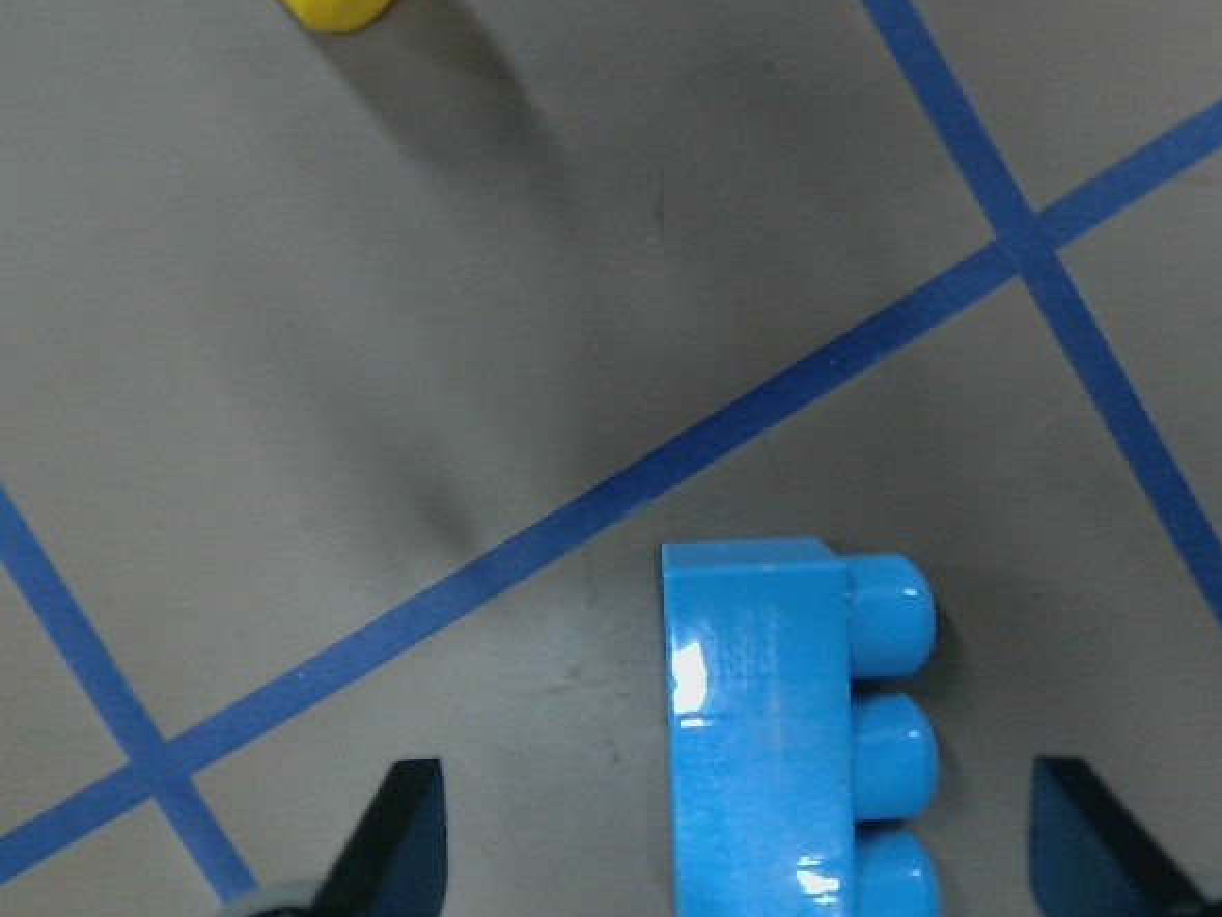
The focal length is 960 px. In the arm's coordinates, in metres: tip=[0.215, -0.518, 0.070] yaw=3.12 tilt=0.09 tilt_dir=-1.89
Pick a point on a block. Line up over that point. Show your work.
Block: pixel (758, 739)
Going straight down, the gripper lands at: (726, 704)
Offset right in the image: about 0.007 m
Offset up in the image: about -0.008 m
Image right, in the arm's axes = (cos(yaw), sin(yaw)) = (cos(3.12), sin(3.12)) = (-1.000, 0.022)
Image up, in the arm's axes = (-sin(yaw), cos(yaw)) = (-0.022, -1.000)
Move = offset right * image right + offset up * image up = 0.007 * (-1.000, 0.022) + (-0.008) * (-0.022, -1.000) = (-0.007, 0.008) m
Goal = tip + move = (0.215, -0.518) + (-0.007, 0.008) = (0.208, -0.510) m
Length of the move = sqrt((-0.007)^2 + 0.008^2) = 0.011 m
Lined up before moving (within 0.02 m)? 0.011 < 0.02, so yes
